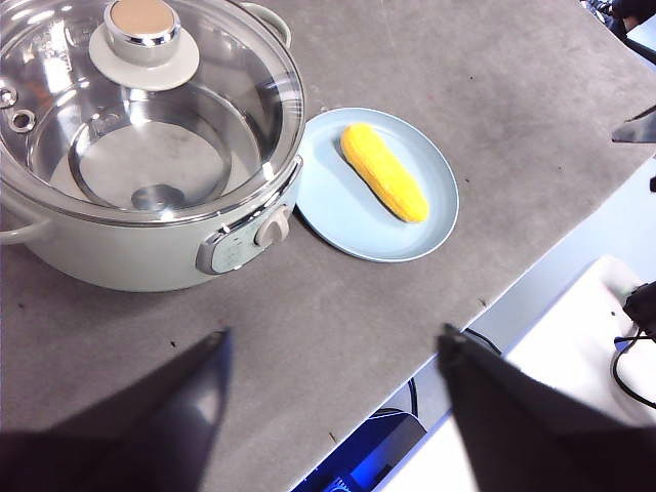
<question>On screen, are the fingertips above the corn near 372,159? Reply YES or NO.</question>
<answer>NO.</answer>
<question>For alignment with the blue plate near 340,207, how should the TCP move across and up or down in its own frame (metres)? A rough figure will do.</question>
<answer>The sideways and vertical offset from the gripper's axis to the blue plate near 340,207 is 0.01m right and 0.07m down.</answer>
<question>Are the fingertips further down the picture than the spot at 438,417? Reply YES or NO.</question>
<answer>NO.</answer>
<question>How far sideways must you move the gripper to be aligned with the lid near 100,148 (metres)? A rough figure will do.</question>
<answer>With respect to the gripper tips, the lateral displacement of the lid near 100,148 is 0.21m left.</answer>
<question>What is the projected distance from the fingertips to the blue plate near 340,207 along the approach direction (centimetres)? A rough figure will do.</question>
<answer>The approach depth from the fingertips to the blue plate near 340,207 is about 37cm.</answer>
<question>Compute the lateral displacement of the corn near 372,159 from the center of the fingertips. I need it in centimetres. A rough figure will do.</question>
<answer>The off-center distance of the corn near 372,159 from the gripper centerline is 4cm right.</answer>
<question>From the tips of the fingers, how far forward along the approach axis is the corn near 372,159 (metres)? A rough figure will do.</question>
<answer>The approach-axis offset between the TCP and the corn near 372,159 is 0.39m.</answer>
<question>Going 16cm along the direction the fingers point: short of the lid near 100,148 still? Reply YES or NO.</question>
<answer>YES</answer>
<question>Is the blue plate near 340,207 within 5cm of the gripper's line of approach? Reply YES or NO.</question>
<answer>NO</answer>
